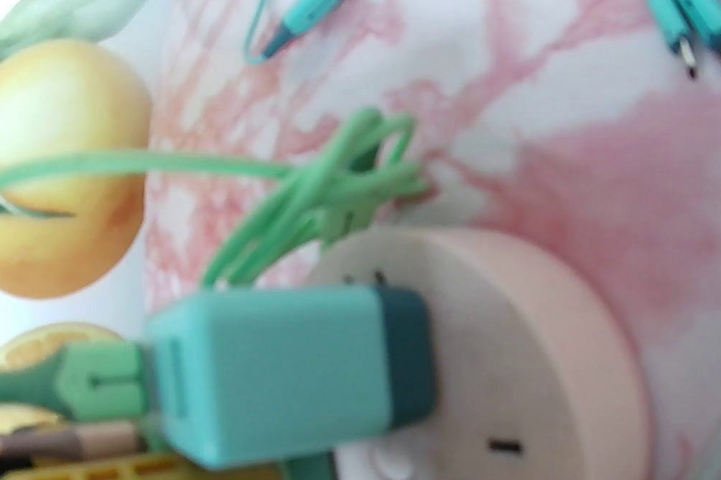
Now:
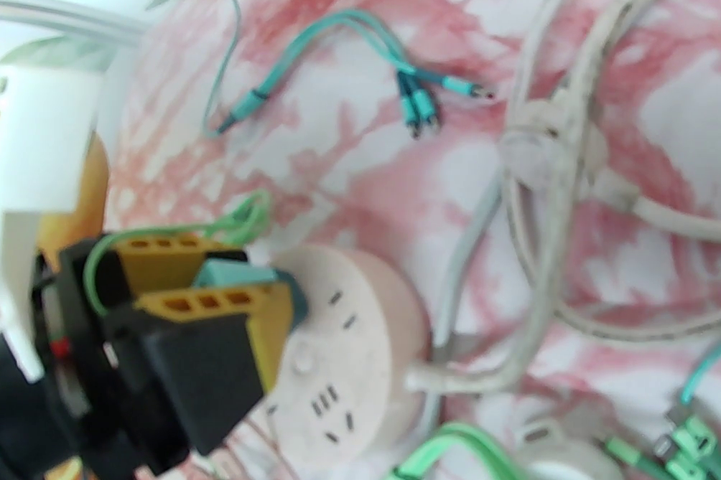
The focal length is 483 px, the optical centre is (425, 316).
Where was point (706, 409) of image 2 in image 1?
out of view
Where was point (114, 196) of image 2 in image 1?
[155, 149]
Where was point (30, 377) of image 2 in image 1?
out of view
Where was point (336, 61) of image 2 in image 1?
out of view
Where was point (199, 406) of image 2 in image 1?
moved
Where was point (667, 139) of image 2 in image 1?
out of view
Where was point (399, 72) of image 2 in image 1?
out of view
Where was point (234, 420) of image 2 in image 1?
moved
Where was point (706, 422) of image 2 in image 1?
out of view
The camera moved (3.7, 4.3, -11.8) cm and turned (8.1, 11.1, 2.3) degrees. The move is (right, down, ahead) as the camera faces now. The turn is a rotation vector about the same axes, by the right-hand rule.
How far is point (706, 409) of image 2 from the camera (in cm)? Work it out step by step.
Same point in image 1: out of view, so can't triangulate
Depth by eye ≈ 14.0 cm
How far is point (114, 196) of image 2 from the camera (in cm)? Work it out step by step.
Same point in image 1: (155, 149)
Lens distortion: too large to triangulate
Depth by eye ≈ 43.7 cm
